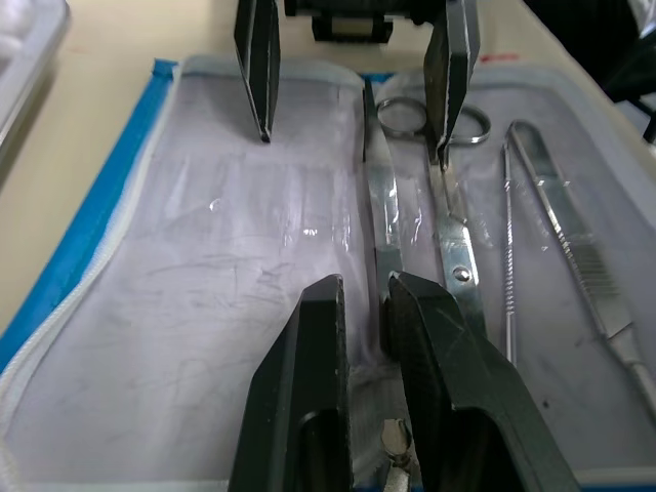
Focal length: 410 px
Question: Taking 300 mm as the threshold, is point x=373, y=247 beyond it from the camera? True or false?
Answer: False.

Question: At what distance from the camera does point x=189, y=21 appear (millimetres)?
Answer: Maybe 207 mm.

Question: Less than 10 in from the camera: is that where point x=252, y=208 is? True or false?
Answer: True.

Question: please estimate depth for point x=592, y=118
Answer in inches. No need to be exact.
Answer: I'd estimate 6 in.

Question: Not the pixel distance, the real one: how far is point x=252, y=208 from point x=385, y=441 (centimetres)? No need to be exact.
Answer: About 8 cm.

